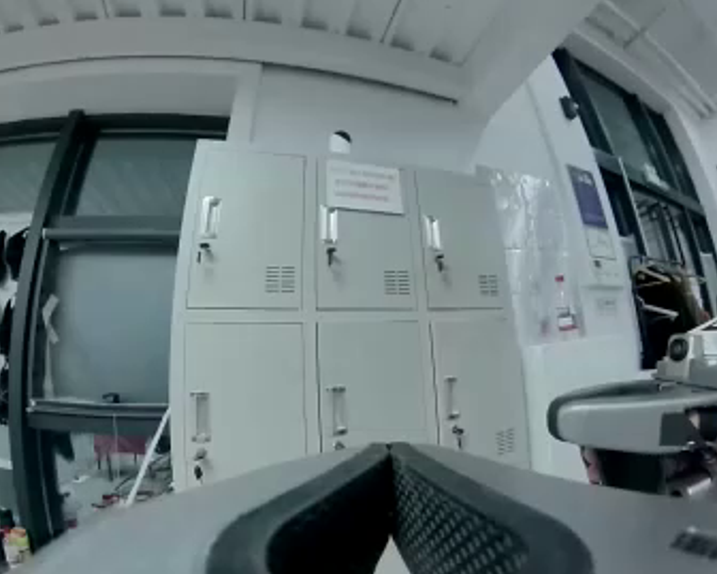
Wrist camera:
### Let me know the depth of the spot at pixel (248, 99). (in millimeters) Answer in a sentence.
The estimated depth of the spot at pixel (248, 99) from the camera is 1331 millimeters.

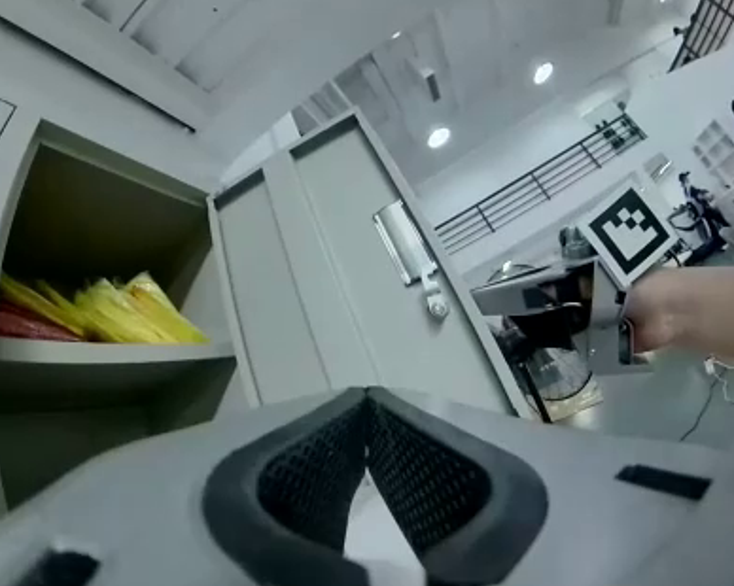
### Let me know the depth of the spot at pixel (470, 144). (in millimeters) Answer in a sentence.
The estimated depth of the spot at pixel (470, 144) from the camera is 5810 millimeters.

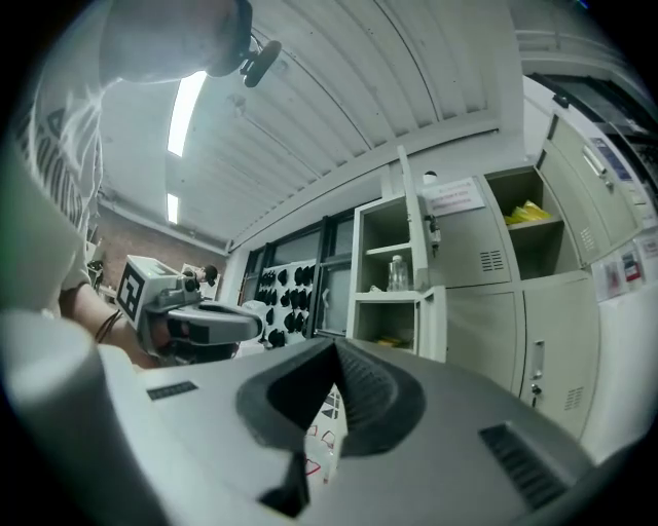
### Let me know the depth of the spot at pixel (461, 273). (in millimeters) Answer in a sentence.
The estimated depth of the spot at pixel (461, 273) from the camera is 405 millimeters.

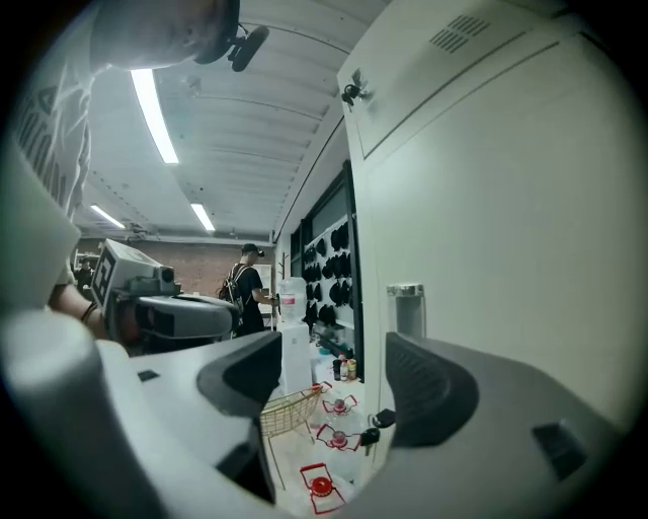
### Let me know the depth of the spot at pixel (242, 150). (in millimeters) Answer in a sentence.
The estimated depth of the spot at pixel (242, 150) from the camera is 1558 millimeters.

